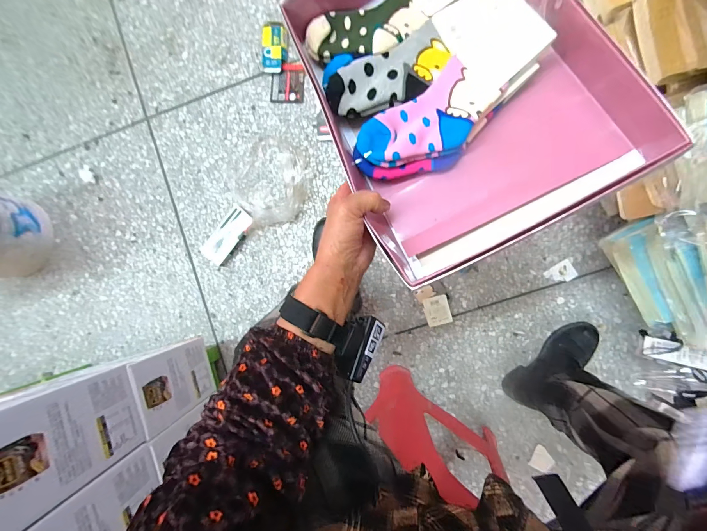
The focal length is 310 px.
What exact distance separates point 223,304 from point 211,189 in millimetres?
320

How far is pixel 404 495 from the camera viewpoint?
334 mm

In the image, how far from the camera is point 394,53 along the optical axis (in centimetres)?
35.8

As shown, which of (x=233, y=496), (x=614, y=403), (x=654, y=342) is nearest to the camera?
(x=233, y=496)

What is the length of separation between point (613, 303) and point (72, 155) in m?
1.48

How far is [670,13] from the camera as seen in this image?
0.51 m

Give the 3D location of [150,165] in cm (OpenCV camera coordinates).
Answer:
(-56.4, -27.9, 87.1)

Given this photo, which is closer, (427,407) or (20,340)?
(427,407)

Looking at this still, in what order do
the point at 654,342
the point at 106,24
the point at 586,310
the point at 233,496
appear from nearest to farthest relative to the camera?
1. the point at 233,496
2. the point at 654,342
3. the point at 586,310
4. the point at 106,24

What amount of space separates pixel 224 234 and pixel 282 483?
70.9cm

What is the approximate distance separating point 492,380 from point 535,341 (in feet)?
0.48

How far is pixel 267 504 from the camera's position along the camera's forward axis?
0.24 meters

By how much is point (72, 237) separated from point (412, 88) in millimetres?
997

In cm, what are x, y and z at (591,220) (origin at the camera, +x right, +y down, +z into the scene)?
(58.8, -11.0, 77.3)

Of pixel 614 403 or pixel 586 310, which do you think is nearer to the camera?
pixel 614 403

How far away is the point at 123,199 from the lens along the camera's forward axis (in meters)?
0.88

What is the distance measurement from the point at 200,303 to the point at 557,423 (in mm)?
890

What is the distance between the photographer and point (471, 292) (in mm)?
812

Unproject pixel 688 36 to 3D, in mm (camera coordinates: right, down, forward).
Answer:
(542, -370, 506)

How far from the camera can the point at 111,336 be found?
89.6cm

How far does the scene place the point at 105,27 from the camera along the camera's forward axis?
2.844 feet

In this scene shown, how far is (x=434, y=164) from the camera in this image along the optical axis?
35.1 cm

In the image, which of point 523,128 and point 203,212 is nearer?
point 523,128
